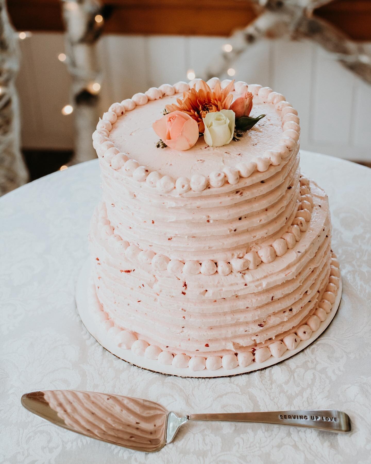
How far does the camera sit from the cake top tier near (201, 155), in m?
0.634 m.
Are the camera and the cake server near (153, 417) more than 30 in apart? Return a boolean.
False
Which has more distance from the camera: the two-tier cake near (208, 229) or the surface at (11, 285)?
The surface at (11, 285).
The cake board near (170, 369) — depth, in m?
0.660 m.
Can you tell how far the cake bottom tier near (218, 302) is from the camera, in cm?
63.4 cm.
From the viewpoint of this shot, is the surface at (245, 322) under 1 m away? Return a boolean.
True
